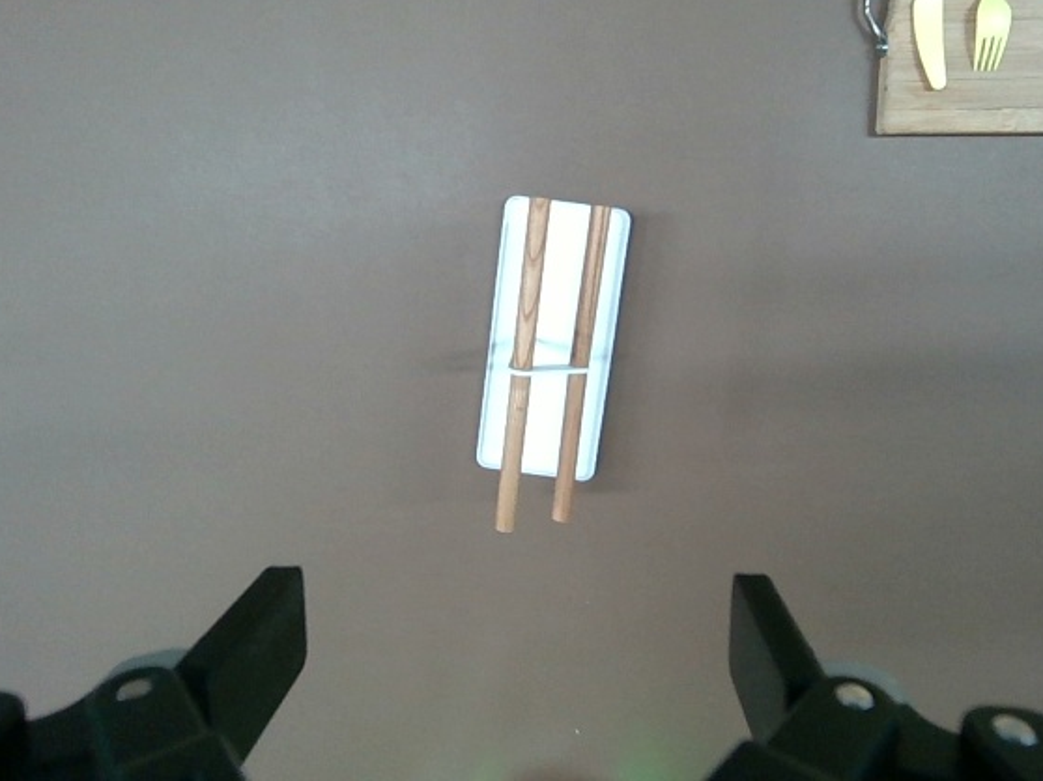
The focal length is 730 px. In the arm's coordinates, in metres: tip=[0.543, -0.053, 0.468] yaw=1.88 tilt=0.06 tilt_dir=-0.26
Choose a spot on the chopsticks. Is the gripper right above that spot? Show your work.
Chopsticks: at (580, 340)
Going straight down, the gripper lands at: (569, 345)
Error right in the picture ~ 0.009 m
Error up in the picture ~ 0.005 m
Picture right, in the arm's axes = (cos(yaw), sin(yaw)) = (cos(1.88), sin(1.88)) = (-0.304, 0.953)
Picture up, in the arm's axes = (-sin(yaw), cos(yaw)) = (-0.953, -0.304)
Move = error right * picture right + error up * picture up = 0.009 * (-0.304, 0.953) + 0.005 * (-0.953, -0.304) = (-0.008, 0.007) m
Target = tip + move = (0.543, -0.053) + (-0.008, 0.007) = (0.535, -0.046) m
Distance to move = sqrt((-0.008)**2 + 0.007**2) = 0.011 m
Lined up (within 0.02 m)? 0.011 < 0.02, so yes
